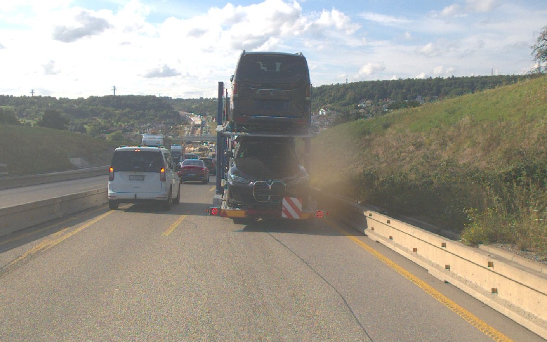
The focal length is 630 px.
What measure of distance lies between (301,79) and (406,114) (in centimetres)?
4541

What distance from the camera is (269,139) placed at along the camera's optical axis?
49.9ft

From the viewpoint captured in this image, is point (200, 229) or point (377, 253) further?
point (200, 229)

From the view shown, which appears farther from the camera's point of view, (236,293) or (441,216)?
(441,216)

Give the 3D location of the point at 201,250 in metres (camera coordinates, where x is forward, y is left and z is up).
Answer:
(10.44, 1.20, -1.27)

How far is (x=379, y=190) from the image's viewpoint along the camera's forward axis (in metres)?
21.6

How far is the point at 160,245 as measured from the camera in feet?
35.9

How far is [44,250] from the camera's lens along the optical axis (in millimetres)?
10263

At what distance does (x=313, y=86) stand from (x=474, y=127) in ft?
74.6

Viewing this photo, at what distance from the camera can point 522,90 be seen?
119ft

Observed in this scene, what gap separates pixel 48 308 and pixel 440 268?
4989 millimetres

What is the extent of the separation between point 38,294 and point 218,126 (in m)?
8.56

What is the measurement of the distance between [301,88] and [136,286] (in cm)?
741

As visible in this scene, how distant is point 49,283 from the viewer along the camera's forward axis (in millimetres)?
7420

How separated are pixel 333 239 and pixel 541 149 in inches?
479

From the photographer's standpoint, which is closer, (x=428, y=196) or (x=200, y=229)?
(x=200, y=229)

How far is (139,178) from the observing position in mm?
17575

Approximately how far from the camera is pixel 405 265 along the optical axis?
9323 mm

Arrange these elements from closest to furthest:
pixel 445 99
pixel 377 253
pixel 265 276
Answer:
pixel 265 276
pixel 377 253
pixel 445 99

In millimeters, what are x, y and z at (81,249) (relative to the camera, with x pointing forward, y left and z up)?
(10334, 3189, -1249)

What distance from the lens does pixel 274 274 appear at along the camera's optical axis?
27.1 ft

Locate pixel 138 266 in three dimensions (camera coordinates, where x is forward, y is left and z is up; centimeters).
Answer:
(882, 191, -129)

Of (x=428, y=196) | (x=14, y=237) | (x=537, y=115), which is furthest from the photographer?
(x=537, y=115)
